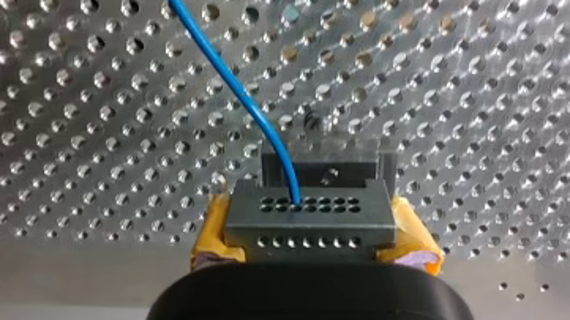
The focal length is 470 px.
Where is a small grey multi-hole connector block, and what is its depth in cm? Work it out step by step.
Position in the image: (332, 229)
Edge pixels: (227, 221), (393, 219)
Size in the image = sqrt((393 - 227)^2 + (221 - 219)^2) = 166 px
Actual size: about 4.0 cm
Distance from the camera = focal length * actual size / size in the image = 470 * 4.0 / 166 = 11.3 cm
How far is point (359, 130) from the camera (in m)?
0.279
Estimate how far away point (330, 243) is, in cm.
11.3
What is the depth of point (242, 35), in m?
0.251
